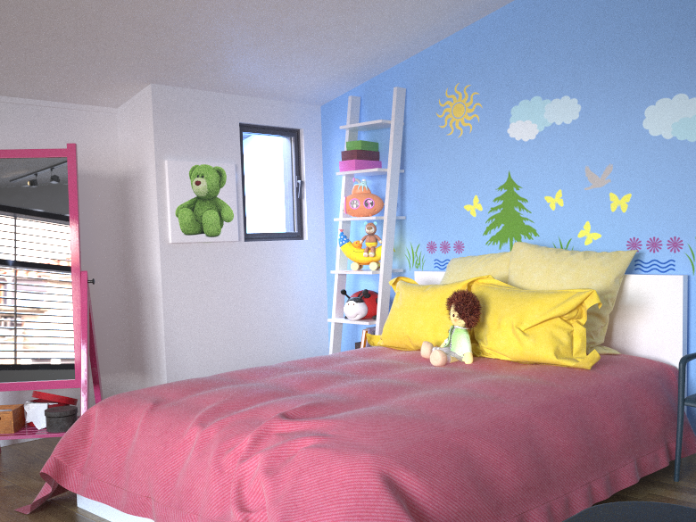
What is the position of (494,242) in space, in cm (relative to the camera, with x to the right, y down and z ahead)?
(78, -10, 420)

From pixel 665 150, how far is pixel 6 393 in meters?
3.42

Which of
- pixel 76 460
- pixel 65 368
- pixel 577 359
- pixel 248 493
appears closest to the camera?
pixel 248 493

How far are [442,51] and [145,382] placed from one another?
2469 mm

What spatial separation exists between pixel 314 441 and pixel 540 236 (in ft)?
7.06

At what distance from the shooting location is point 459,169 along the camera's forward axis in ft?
14.2

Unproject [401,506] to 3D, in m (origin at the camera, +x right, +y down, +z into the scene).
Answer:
(0.14, 0.64, 2.01)

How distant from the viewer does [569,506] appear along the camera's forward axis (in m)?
2.53

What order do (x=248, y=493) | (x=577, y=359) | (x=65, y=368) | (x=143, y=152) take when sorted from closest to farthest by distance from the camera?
(x=248, y=493)
(x=577, y=359)
(x=65, y=368)
(x=143, y=152)

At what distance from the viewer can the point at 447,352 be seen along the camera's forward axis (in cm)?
338

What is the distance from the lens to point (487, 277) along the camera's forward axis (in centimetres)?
363

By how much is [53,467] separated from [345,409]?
1099mm

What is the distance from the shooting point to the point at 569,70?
3849 mm

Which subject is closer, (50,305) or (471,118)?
(50,305)

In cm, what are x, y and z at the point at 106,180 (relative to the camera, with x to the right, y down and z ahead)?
(-133, -44, 447)

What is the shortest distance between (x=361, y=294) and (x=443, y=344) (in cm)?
112

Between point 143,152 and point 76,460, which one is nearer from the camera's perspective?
point 76,460

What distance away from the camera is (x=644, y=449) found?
9.73 feet

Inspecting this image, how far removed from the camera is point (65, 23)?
347 centimetres

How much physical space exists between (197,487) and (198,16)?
7.12ft

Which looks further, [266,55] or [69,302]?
[266,55]

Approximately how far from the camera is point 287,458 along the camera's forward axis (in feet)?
7.27

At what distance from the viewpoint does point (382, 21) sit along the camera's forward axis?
4.02m
